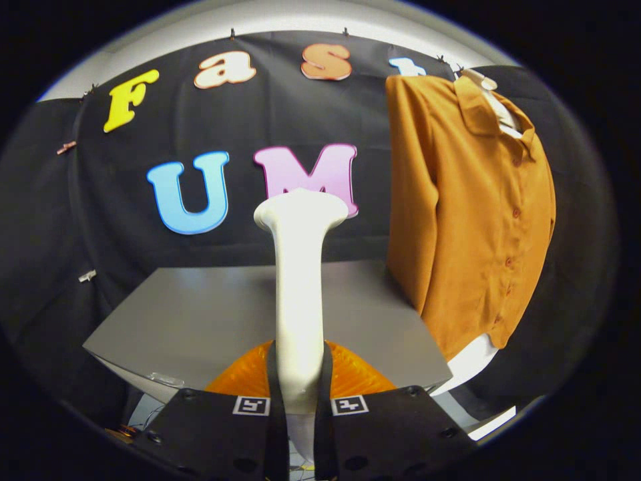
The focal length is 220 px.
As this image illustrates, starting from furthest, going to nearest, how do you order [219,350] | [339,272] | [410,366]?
[339,272]
[219,350]
[410,366]

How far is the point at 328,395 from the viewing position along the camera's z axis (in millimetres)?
71

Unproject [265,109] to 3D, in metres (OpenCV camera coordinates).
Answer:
(-0.178, -0.526, 0.617)

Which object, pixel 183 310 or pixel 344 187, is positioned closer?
pixel 183 310

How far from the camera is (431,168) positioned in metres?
0.24

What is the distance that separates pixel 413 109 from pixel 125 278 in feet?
3.73

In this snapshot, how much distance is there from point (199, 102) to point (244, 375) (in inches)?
34.64

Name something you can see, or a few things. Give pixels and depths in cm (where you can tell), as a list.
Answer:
- grey tabletop (190, 321): 26.8 cm
- orange-brown button shirt (471, 214): 25.5 cm
- white garment steamer (298, 280)
- black cloth wall (70, 220)
- orange translucent tank (350, 375): 8.9 cm

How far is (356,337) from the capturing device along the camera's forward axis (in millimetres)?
248

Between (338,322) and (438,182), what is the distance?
249mm

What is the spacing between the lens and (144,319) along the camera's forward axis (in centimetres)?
25.1

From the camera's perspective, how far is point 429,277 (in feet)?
0.89

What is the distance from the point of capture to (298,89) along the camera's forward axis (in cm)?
60.7

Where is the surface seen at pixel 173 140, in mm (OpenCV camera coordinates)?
(-503, -414, 562)

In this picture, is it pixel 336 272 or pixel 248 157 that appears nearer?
pixel 336 272

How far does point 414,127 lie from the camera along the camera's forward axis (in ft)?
0.76

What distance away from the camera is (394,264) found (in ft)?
1.16

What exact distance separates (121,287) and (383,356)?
1.09m
